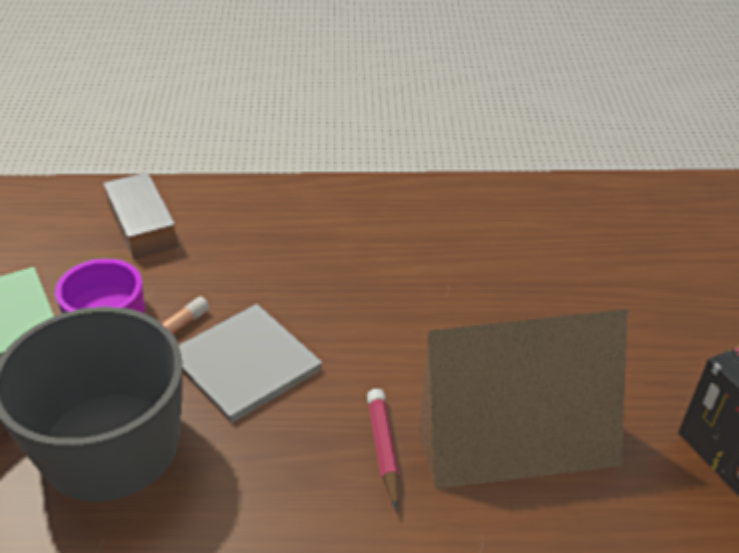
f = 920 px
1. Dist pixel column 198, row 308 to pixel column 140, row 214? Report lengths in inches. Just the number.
3.9
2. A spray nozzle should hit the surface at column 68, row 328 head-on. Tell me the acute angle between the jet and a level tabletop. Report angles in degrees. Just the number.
7
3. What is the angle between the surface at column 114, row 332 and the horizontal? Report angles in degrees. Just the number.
82
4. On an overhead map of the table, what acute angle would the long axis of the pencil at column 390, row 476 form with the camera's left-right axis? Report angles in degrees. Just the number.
83
